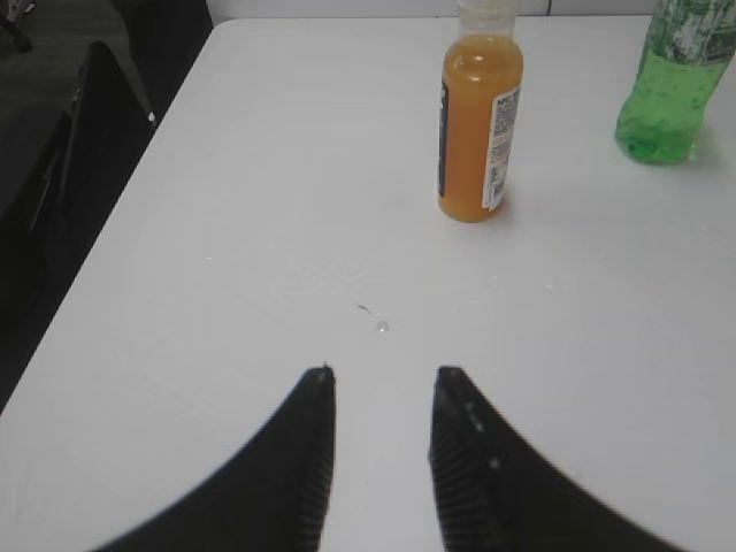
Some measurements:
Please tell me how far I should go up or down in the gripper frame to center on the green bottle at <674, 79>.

In gripper coordinates, the vertical correction needed to align with the green bottle at <674, 79> is 5.0 centimeters up.

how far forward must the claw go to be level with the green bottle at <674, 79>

Along the tool axis, the green bottle at <674, 79> sits beyond the tool tip by 33.2 centimeters.

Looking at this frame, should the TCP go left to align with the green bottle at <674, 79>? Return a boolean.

false

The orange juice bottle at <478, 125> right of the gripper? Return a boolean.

true

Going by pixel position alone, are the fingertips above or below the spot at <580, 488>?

The fingertips appear above the spot at <580, 488> in the photo.

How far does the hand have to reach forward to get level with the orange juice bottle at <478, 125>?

Projected onto the approach axis, the distance from the fingertips to the orange juice bottle at <478, 125> comes to 27.6 centimeters.

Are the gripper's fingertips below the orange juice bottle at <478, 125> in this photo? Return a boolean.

True.

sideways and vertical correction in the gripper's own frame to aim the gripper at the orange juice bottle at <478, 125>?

The sideways and vertical offset from the gripper's axis to the orange juice bottle at <478, 125> is 6.7 centimeters to the right and 2.5 centimeters up.

